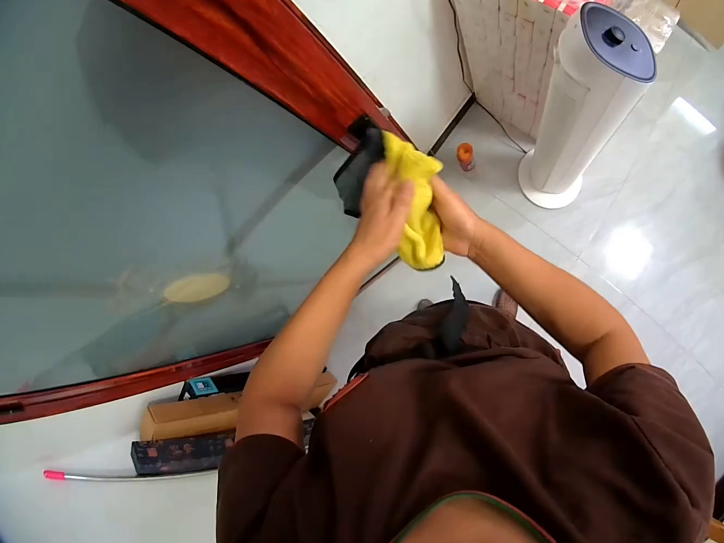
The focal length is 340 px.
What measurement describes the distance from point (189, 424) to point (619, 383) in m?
1.178

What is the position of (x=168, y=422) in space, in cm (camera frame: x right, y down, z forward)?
(-64.9, 49.6, 87.8)

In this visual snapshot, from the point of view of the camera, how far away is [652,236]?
1.009 meters

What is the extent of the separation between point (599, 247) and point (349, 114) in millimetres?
1223

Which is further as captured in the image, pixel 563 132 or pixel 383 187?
pixel 563 132

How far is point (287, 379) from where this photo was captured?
1.224ft

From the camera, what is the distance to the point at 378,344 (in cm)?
45.8

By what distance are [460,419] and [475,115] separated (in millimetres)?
1354

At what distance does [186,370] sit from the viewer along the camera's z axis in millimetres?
1018

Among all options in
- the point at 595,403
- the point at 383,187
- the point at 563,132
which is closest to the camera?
the point at 595,403

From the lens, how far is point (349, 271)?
39.3cm

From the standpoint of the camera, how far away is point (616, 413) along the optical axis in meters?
0.177

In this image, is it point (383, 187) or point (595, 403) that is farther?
point (383, 187)

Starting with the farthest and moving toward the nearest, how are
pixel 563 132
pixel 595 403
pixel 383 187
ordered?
pixel 563 132
pixel 383 187
pixel 595 403

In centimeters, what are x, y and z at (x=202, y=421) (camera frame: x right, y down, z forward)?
(-57.6, 52.6, 99.4)

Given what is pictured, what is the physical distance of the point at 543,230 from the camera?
4.118ft

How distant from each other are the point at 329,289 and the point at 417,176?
0.565ft

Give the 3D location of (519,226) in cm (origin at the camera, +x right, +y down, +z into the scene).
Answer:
(67.7, -19.0, 131.9)

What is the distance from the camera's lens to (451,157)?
1406 millimetres

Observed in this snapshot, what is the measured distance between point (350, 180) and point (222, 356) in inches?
35.92

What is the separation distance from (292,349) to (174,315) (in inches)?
25.99

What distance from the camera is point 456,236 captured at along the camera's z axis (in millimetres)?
421
